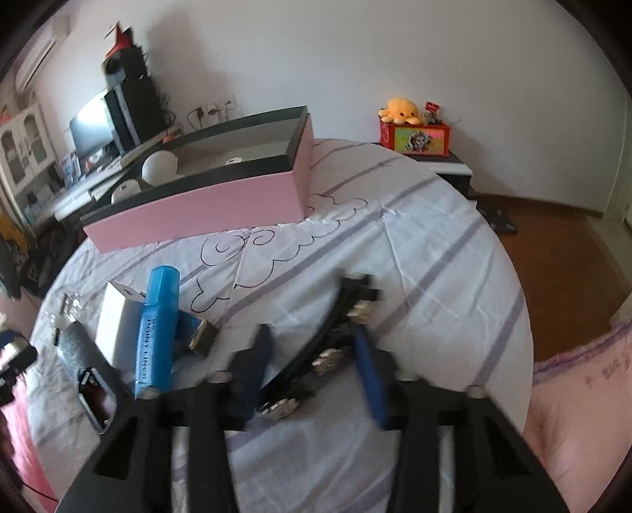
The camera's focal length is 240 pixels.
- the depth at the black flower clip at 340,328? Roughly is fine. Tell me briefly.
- In this image, the depth of the black flower clip at 340,328 is roughly 11cm.
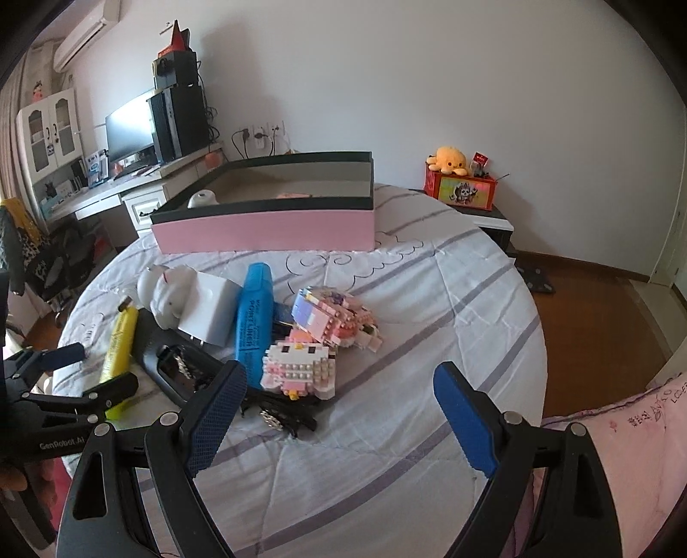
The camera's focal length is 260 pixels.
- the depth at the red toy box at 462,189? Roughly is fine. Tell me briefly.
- In this image, the depth of the red toy box at 462,189 is roughly 104cm.
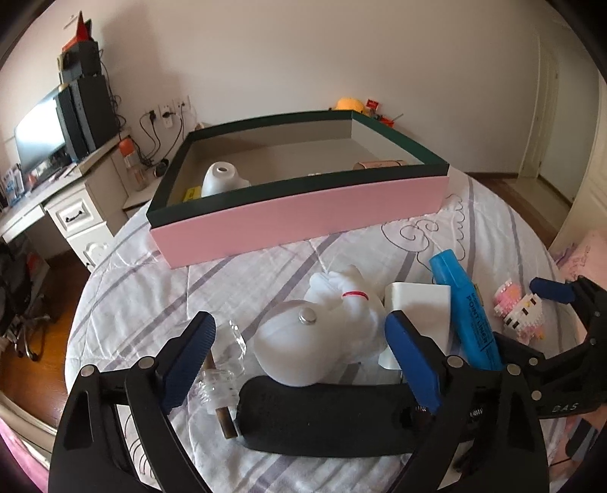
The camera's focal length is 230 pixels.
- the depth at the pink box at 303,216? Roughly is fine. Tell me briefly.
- In this image, the depth of the pink box at 303,216 is roughly 18cm.
